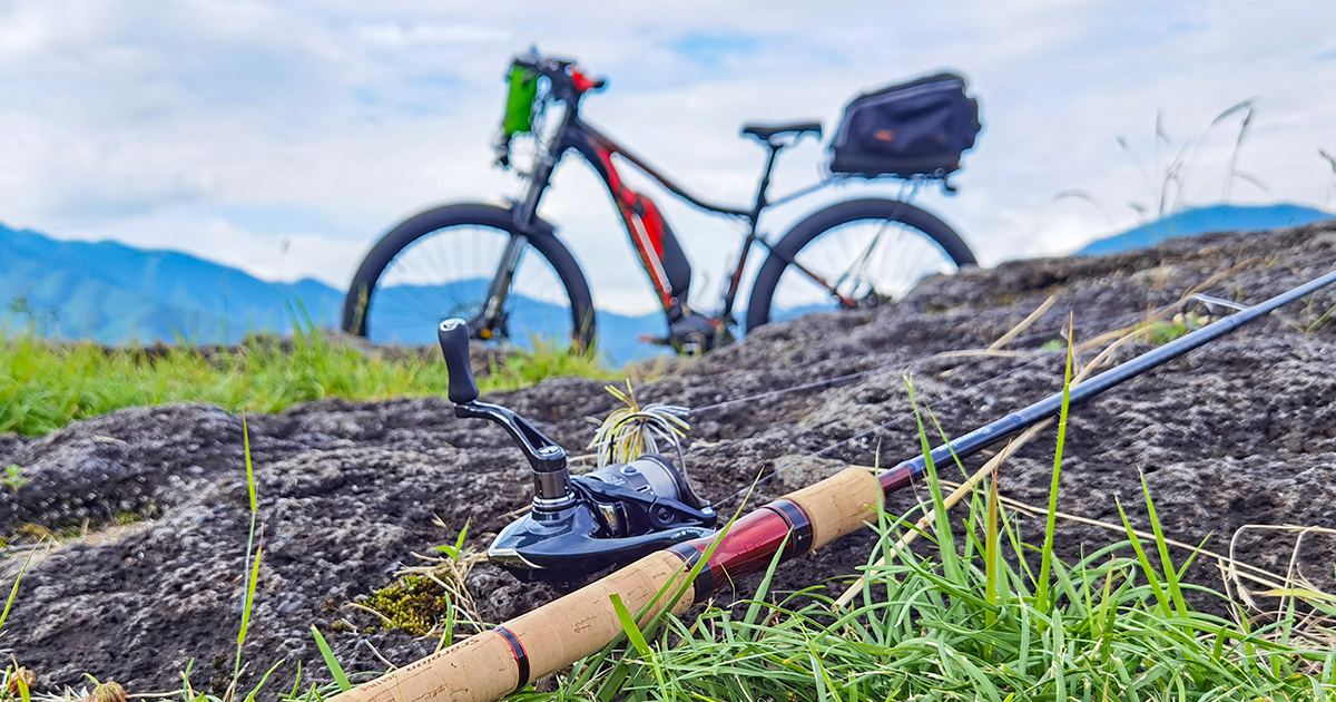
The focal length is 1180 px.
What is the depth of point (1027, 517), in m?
1.319
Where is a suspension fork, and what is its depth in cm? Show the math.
Location: (517, 243)
Endpoints: (480, 337), (568, 113)
Apparent size = √((568 - 480)² + (337 - 113)²) = 241 px
Real size ≈ 65.3 cm
Distance = focal length · real size / apparent size = 1180 · 65.3 / 241 = 319.7 cm
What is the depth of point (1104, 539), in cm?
127.6
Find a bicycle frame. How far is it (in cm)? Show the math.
Location: (639, 214)
Endpoints: (527, 193), (855, 302)
Apparent size = √((855 - 527)² + (302 - 193)²) = 346 px
Real size ≈ 93.2 cm
Distance = focal length · real size / apparent size = 1180 · 93.2 / 346 = 317.8 cm
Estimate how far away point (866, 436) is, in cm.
148.1
